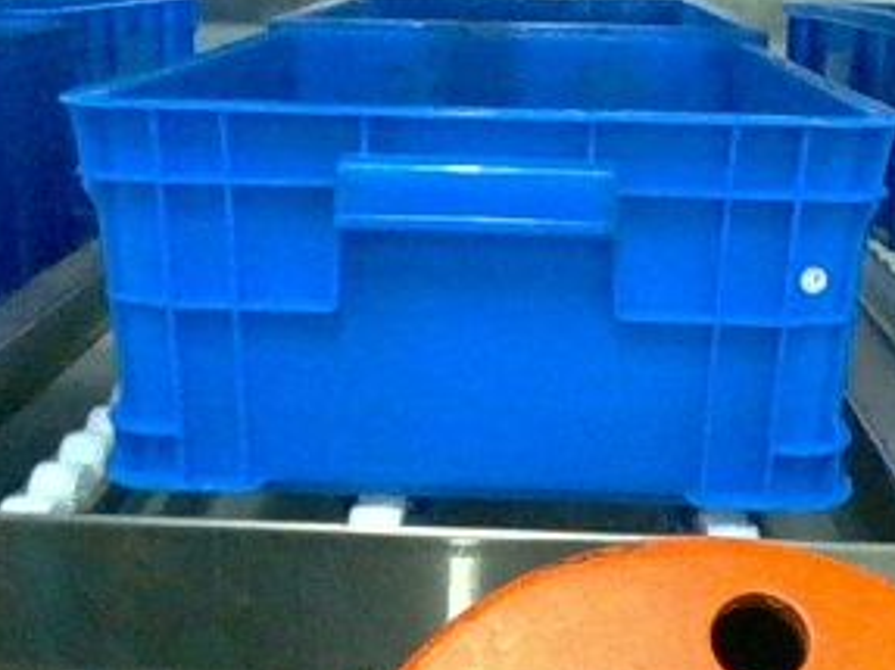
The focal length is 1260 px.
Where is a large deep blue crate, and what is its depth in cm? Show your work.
Pixel: (488, 260)
Edges: (105, 247), (856, 274)
Span in the image = sqrt((856 - 105)^2 + (274 - 247)^2) = 751 px
True span ≈ 29.0 cm
Distance = focal length * true span / span in the image = 1260 * 29.0 / 751 = 48.7 cm
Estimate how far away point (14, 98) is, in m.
0.78
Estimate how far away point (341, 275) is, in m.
0.48
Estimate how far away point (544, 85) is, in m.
0.85
